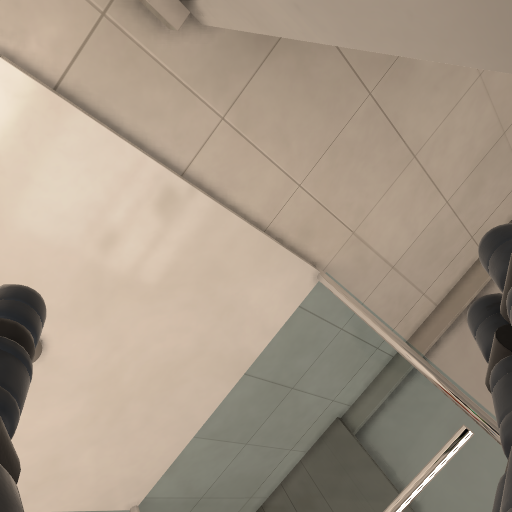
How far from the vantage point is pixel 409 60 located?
108.1 centimetres

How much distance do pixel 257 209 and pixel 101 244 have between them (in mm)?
406

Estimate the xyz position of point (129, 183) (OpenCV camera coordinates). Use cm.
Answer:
(-26.3, -15.0, 84.6)

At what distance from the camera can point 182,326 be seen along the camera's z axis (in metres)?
1.106

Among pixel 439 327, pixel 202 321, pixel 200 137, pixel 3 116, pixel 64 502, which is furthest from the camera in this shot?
pixel 439 327

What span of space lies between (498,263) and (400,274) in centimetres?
152.6

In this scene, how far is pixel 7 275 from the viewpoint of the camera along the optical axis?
820 mm

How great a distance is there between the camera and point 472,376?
1643 millimetres

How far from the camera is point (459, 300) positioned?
1752 millimetres

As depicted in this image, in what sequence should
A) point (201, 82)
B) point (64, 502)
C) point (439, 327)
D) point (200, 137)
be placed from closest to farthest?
point (201, 82), point (200, 137), point (64, 502), point (439, 327)

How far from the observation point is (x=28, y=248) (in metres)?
0.814

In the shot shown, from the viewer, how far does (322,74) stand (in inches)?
38.56

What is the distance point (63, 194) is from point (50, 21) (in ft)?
0.975

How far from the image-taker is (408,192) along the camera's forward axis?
1.340m

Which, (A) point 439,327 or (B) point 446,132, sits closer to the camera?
(B) point 446,132

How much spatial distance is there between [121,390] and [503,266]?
3.802 feet

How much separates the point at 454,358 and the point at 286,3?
1.645 metres

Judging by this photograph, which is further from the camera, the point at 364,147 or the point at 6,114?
the point at 364,147

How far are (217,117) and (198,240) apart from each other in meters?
0.290

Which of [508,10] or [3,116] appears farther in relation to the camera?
[3,116]

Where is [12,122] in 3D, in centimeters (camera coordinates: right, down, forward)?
(-41.7, -22.9, 69.9)

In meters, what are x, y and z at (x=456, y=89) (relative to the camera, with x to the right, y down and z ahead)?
(0.597, -0.496, 1.214)

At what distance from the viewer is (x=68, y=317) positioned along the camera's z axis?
3.052 feet
